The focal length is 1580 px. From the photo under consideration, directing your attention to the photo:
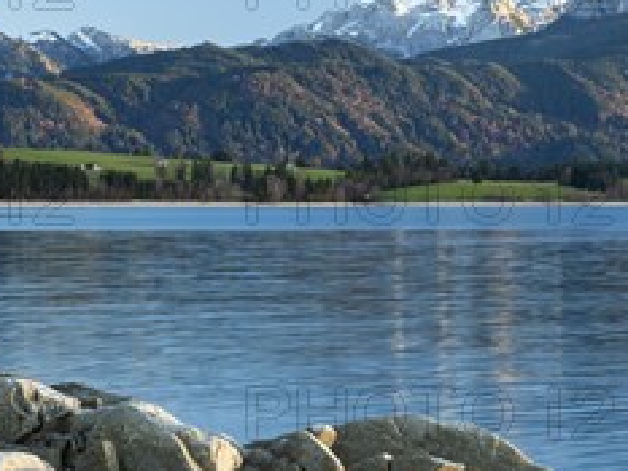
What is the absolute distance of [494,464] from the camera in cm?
2733

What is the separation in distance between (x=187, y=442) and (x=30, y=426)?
2276 mm

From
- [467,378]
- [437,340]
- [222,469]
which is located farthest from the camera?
[437,340]

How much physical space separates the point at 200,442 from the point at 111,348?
3726 cm

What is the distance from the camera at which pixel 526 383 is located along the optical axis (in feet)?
158

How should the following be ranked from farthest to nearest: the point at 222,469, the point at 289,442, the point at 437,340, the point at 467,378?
the point at 437,340 > the point at 467,378 > the point at 289,442 > the point at 222,469

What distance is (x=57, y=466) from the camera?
2230 cm

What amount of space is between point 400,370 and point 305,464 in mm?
26799

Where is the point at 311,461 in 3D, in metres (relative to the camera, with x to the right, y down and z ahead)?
(-0.04, 3.70, 25.92)

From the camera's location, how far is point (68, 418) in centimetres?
2367

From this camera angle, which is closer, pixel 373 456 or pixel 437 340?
pixel 373 456

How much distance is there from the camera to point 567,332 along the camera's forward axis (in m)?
63.4

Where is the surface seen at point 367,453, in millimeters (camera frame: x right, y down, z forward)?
(919, 3739, 27029)

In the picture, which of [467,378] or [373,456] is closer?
[373,456]

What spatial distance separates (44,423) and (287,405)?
21.9 metres

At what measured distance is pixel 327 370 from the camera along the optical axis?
52.5 m

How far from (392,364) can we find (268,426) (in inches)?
550

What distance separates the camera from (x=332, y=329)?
66145 millimetres

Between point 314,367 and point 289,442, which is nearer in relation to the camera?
point 289,442

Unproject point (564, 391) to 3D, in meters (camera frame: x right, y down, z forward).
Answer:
(7.40, 4.64, 46.25)

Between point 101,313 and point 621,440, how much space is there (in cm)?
4108

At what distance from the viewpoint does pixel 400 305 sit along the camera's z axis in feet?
259

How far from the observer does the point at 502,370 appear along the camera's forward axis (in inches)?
2038
